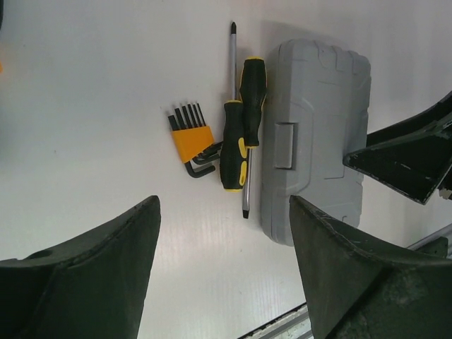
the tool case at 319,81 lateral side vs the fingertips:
Right
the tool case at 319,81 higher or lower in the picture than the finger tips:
Higher
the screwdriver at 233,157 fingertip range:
0.103 m
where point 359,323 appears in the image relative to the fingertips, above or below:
Below
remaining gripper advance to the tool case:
0.150 m
